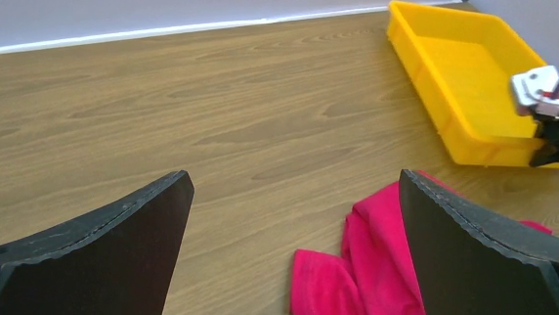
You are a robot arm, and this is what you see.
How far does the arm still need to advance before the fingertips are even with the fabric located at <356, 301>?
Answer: 2.0 cm.
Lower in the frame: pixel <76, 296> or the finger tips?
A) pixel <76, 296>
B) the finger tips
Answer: A
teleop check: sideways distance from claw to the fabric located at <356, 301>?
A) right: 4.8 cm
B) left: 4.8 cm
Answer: A
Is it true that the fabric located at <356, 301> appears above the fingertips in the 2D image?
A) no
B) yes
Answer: A
